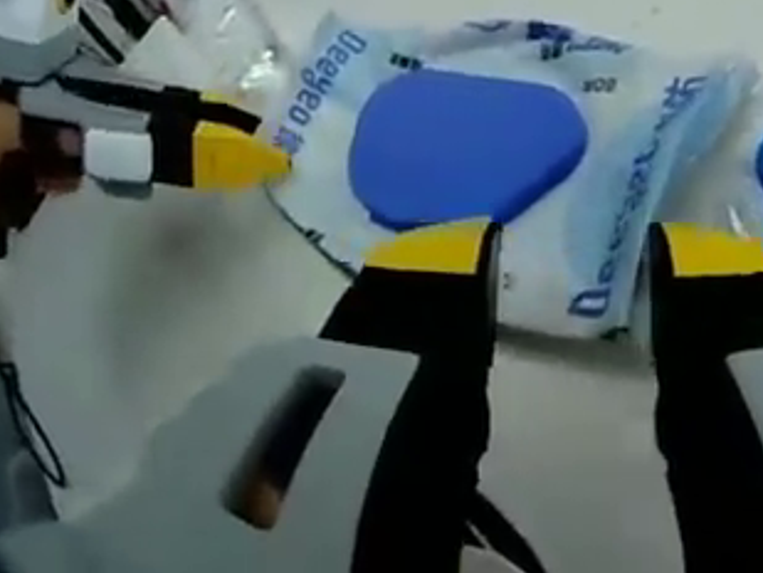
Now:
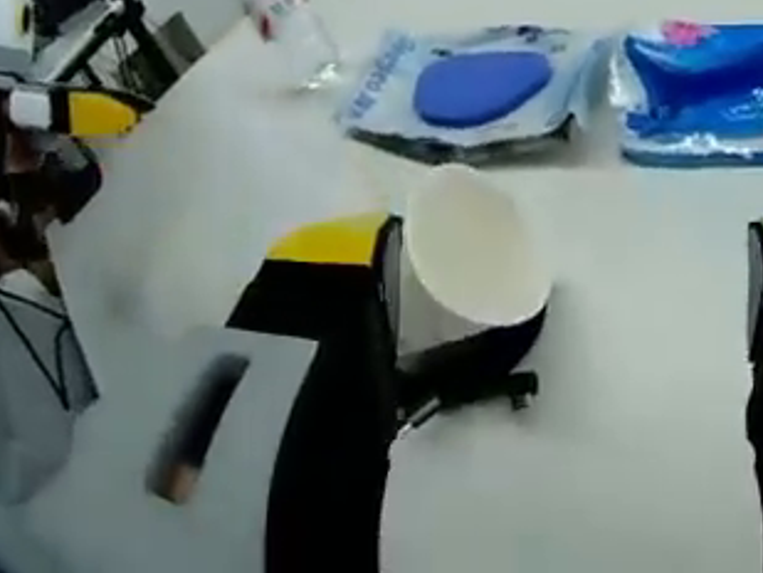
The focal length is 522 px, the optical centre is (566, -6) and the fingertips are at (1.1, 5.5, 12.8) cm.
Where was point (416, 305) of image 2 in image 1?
out of view
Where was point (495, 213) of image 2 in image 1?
out of view
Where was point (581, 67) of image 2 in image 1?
[650, 147]
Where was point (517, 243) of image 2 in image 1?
out of view
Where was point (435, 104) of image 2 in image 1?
[383, 180]
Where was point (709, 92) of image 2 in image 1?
out of view
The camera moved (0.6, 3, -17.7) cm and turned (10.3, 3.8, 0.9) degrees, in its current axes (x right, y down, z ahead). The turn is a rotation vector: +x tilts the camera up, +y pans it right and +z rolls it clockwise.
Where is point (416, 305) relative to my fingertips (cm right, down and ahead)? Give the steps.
Match in image 1: out of view, so can't triangulate
Depth ≈ 14.9 cm
Right of the camera ≈ -5.1 cm
Down from the camera ≈ 10.5 cm
From the fingertips = (right, down, depth) − fingertips = (-5.1, 10.5, 14.9) − (1.1, 5.5, 12.8) = (-6.2, 5.0, 2.1) cm
Is that point where the fingertips would close? no
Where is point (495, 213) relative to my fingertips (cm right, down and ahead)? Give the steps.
Match in image 1: out of view, so can't triangulate
Depth ≈ 19.3 cm
Right of the camera ≈ -2.8 cm
Down from the camera ≈ 8.7 cm
From the fingertips = (right, down, depth) − fingertips = (-2.8, 8.7, 19.3) − (1.1, 5.5, 12.8) = (-3.9, 3.2, 6.5) cm
Is that point where the fingertips would close? no
